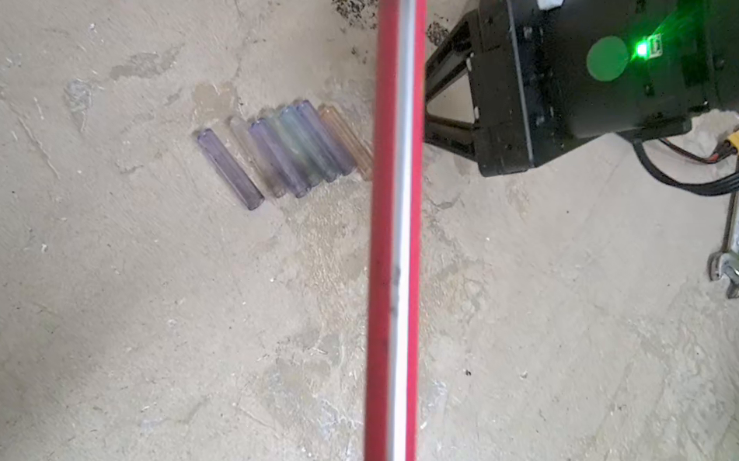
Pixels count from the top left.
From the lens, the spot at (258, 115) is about 305 mm away.
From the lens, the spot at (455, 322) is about 292 mm away.
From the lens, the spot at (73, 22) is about 295 mm away.
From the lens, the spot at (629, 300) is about 332 mm away.
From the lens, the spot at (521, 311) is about 306 mm away.
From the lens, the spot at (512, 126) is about 213 mm away.
